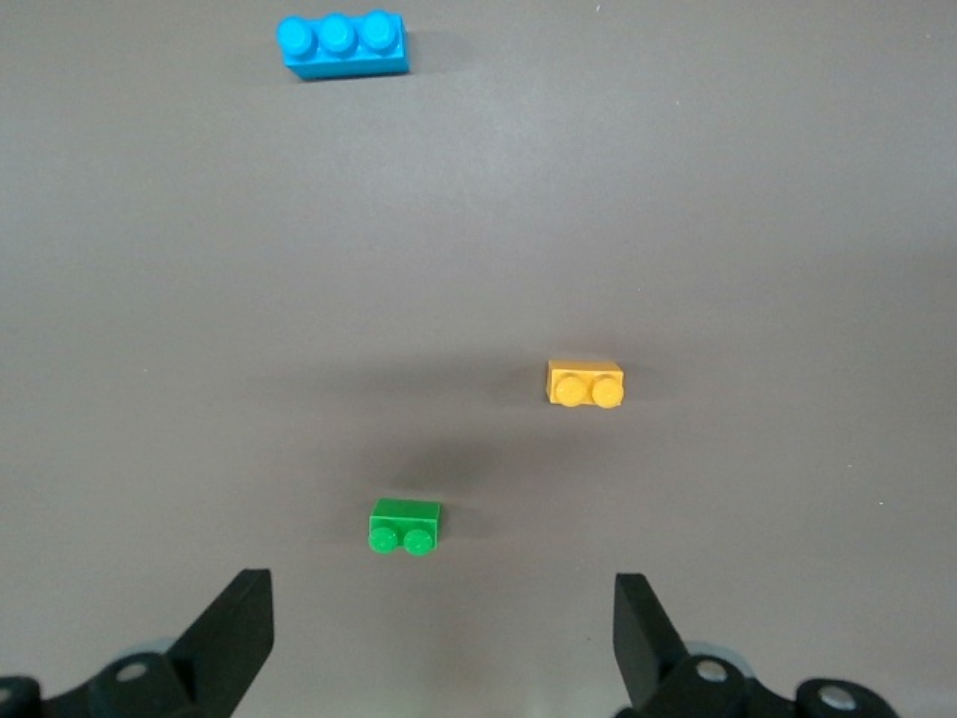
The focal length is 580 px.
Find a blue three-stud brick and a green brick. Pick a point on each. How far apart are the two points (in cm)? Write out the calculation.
Blue three-stud brick: pixel (337, 45), depth ≈ 43.4 cm
Green brick: pixel (399, 522), depth ≈ 53.1 cm
Gap across the image ≈ 38.7 cm
Depth gap = 53.1 − 43.4 = 9.7 cm
Total distance = √(gap across the image² + depth gap²) = √(38.7² + 9.7²) = 39.9 cm
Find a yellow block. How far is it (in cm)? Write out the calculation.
Position in the image: (576, 382)
Edges: (548, 383), (622, 385)
Size in pixels = √((622 − 548)² + (385 − 383)²) = 74 px
Real size ≈ 6.3 cm
Distance from the camera = focal length × real size ÷ size in pixels = 580 × 6.3 ÷ 74 = 49.4 cm
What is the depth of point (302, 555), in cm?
57.9
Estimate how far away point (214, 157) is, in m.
0.495
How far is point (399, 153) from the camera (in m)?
0.495
